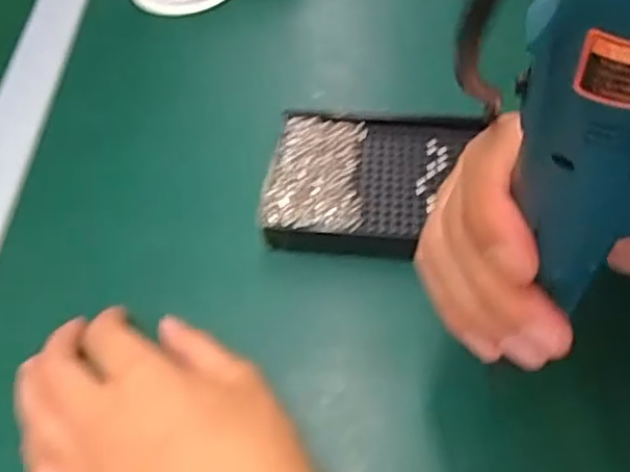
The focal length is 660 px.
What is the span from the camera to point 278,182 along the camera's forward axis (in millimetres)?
374

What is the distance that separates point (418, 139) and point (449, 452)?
0.174 meters

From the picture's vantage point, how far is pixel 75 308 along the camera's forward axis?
40.8 cm

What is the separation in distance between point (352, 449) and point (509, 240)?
0.165 meters

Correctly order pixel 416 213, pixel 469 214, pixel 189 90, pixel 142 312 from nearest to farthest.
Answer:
pixel 469 214 → pixel 416 213 → pixel 142 312 → pixel 189 90

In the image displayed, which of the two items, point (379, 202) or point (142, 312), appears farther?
point (142, 312)

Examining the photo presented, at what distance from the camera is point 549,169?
180mm

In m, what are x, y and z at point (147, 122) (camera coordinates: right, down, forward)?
(-0.115, -0.078, 0.439)

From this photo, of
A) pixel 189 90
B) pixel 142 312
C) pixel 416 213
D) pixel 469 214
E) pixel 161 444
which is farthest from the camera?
pixel 189 90

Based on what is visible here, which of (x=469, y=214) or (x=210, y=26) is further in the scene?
(x=210, y=26)

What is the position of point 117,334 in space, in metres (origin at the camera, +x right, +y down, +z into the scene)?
(-0.089, 0.043, 0.300)

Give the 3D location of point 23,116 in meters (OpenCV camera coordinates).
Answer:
(-0.231, -0.095, 0.506)

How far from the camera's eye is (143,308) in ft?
1.353

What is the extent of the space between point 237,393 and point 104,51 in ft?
0.947

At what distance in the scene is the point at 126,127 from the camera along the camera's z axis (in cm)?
43.6

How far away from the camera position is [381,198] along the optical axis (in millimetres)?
375

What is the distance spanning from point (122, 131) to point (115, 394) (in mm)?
211

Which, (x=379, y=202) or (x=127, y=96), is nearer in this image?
(x=379, y=202)

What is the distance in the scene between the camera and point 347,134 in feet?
1.308

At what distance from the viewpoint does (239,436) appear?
27.7cm

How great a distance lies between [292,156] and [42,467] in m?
0.203

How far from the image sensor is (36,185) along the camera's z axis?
1.345 ft

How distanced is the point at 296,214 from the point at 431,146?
95 millimetres
